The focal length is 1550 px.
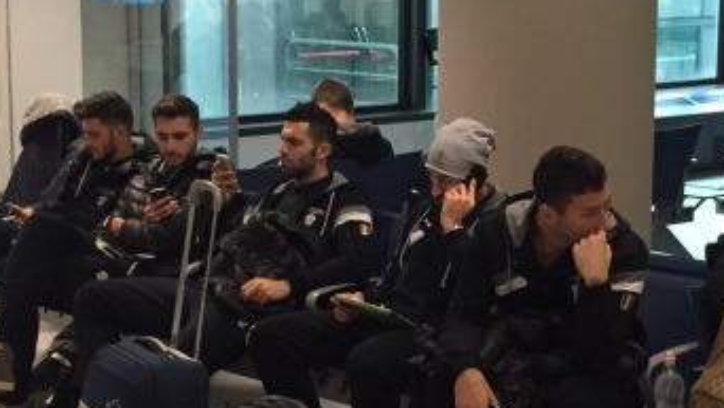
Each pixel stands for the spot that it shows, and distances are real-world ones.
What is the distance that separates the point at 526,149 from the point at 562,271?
1759 millimetres

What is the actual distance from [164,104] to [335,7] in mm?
5187

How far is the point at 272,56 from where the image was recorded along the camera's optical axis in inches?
402

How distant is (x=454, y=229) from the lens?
437 centimetres

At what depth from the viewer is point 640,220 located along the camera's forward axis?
5972mm

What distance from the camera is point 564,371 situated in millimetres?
3935

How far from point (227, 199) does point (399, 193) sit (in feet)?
3.76

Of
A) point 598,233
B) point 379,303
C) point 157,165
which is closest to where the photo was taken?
point 598,233

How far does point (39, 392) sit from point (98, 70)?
9.19ft

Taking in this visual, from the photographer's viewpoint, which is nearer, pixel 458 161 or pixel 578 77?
pixel 458 161

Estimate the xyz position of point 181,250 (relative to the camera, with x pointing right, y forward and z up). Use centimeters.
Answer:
(-63, 541, -16)

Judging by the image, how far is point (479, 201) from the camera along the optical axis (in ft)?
14.8

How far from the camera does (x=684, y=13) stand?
13.1 m

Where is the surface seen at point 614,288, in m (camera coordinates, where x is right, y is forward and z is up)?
(0.63, 3.83, -0.21)

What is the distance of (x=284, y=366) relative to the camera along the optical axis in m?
4.65

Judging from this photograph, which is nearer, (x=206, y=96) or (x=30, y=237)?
(x=30, y=237)

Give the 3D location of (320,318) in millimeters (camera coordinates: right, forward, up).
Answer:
(-125, 4682, -346)

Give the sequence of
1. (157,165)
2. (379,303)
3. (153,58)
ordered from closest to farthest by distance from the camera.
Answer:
(379,303) < (157,165) < (153,58)

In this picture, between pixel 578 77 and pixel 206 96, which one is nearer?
pixel 578 77

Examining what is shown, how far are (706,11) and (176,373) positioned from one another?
9.97 metres

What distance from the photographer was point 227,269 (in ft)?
16.5

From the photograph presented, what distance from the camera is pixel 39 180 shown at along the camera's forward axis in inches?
249

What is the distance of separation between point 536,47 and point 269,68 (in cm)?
471
